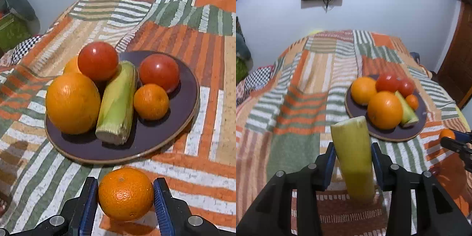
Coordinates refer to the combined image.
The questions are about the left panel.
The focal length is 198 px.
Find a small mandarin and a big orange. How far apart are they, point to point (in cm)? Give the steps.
Small mandarin: pixel (151, 101), depth ≈ 19.2 cm
Big orange: pixel (73, 102), depth ≈ 18.3 cm
Difference across the image ≈ 7.6 cm
Depth difference = 19.2 − 18.3 = 0.9 cm
Total distance = √(difference across the image² + depth difference²) = √(7.6² + 0.9²) = 7.7 cm
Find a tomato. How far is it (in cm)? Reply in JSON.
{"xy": [98, 61], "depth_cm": 19.9}
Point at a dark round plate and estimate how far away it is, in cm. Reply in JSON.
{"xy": [177, 122], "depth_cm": 18.8}
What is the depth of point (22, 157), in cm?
21.8
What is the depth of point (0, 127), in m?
0.267
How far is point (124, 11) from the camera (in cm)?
40.2
